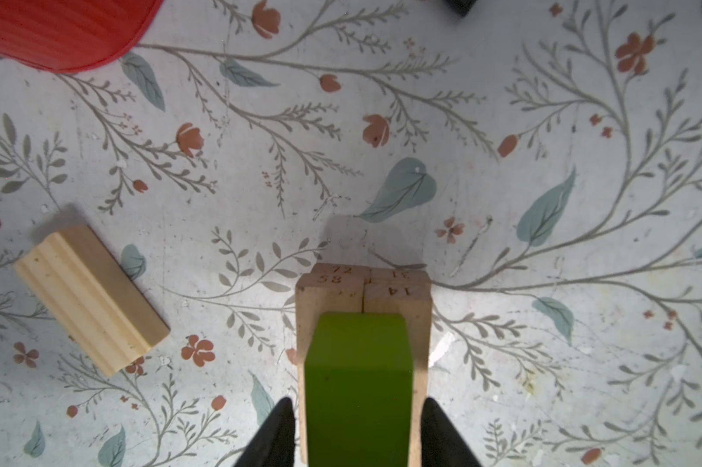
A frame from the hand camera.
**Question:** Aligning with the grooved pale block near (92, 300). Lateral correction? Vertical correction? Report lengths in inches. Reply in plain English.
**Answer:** In its own frame, the gripper should go toward the grooved pale block near (92, 300) by 4.5 inches to the left and 0.4 inches up.

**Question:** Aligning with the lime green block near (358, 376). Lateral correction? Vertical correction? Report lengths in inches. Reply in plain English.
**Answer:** In its own frame, the gripper should go toward the lime green block near (358, 376) by 0.0 inches to the right and 1.0 inches up.

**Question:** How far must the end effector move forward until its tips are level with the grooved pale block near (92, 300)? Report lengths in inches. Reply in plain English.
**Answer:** The axial distance from the jaws to the grooved pale block near (92, 300) is 1.7 inches.

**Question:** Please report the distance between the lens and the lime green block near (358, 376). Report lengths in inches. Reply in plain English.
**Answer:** Seen from the camera, the lime green block near (358, 376) lies at a depth of 3.0 inches.

